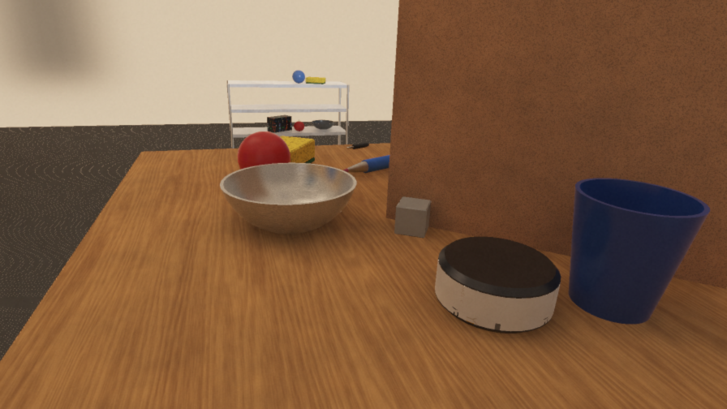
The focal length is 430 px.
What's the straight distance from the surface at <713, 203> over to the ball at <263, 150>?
As the crow flies, the surface at <713, 203> to the ball at <263, 150> is 0.441 metres.
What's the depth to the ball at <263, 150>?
Relative to the camera, the ball at <263, 150> sits at a depth of 0.517 metres.
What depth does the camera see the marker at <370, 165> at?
The distance between the camera and the marker at <370, 165> comes out to 0.609 metres.
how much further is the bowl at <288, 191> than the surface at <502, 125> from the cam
The distance from the camera to the bowl at <288, 191> exceeds that to the surface at <502, 125> by 0.100 metres.
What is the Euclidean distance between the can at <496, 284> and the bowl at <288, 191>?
Taking depth into account, the can at <496, 284> and the bowl at <288, 191> are 0.277 metres apart.
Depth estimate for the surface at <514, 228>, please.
The range from the camera to the surface at <514, 228> is 0.408 metres.
